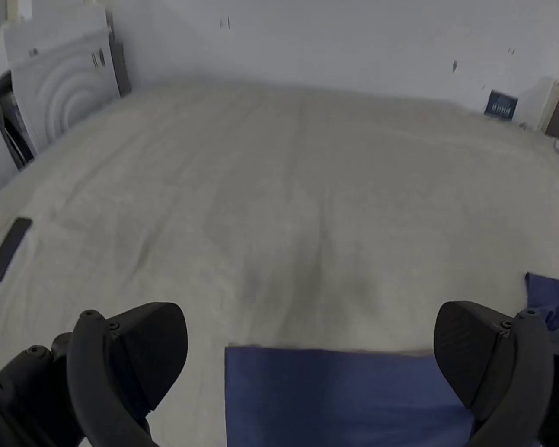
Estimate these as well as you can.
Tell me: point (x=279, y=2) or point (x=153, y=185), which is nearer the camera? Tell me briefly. Point (x=279, y=2) and point (x=153, y=185) differ in depth, and the closer of them is point (x=153, y=185).
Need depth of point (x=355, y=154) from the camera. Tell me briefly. Point (x=355, y=154) lies at roughly 49.0 cm from the camera.
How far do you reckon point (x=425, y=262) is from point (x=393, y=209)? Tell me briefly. Between point (x=425, y=262) and point (x=393, y=209), the distance is 11.1 cm.
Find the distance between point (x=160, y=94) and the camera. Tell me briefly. The camera sees point (x=160, y=94) at a depth of 80.6 cm.
